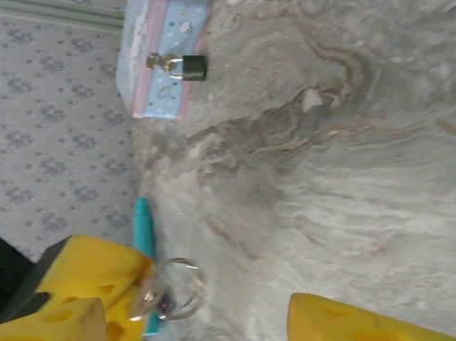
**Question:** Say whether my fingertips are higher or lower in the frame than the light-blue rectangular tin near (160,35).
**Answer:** The fingertips are lower in the frame.

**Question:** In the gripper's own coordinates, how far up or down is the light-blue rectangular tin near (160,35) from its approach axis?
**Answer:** You'd move 3.7 cm up.

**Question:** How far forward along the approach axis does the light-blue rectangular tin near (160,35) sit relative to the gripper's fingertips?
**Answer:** About 41.2 cm.

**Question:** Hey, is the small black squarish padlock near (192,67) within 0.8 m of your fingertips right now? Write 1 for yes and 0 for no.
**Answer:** 1

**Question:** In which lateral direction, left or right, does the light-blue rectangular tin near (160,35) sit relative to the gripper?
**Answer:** Pretty sure it's left.

